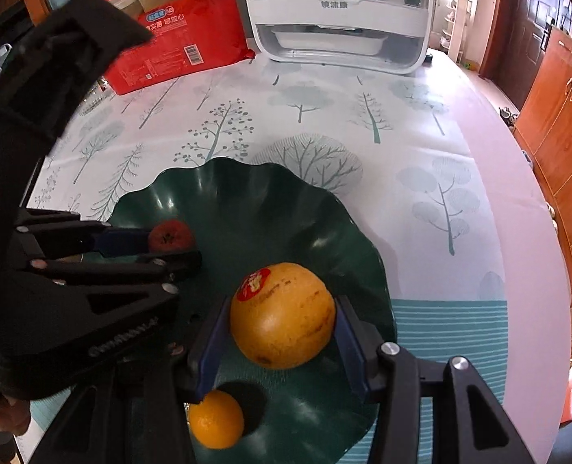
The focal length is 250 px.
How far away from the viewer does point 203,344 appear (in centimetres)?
7.9

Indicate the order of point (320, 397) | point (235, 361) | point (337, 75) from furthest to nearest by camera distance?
point (337, 75) > point (235, 361) > point (320, 397)

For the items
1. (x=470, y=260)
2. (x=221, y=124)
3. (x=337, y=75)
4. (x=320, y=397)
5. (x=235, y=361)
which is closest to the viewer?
(x=320, y=397)

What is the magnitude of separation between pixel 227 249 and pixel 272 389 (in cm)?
9.6

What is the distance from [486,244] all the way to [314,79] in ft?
0.909

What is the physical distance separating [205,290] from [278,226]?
0.065m

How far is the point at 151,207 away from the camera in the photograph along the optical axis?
18.0 cm

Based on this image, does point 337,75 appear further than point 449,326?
Yes

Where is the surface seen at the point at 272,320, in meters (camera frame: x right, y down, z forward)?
(-0.006, 0.036, 0.096)

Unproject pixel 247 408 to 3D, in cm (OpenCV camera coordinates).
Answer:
(-2.2, 10.4, 11.7)

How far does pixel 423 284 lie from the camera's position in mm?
150

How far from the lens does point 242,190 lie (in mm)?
179

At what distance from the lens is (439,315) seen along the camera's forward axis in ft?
0.451

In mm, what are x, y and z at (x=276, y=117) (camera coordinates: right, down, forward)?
(-10, -122, 245)

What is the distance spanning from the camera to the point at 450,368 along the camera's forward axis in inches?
2.39

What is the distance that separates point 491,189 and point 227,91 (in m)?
0.333

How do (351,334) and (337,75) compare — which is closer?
(351,334)

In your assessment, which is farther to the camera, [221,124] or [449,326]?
[221,124]

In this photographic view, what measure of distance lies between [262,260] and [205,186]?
2.95 inches

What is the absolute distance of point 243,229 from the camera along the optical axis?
171 millimetres

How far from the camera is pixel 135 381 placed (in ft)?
0.195

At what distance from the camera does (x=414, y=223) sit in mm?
171

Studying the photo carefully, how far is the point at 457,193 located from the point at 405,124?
9.4cm
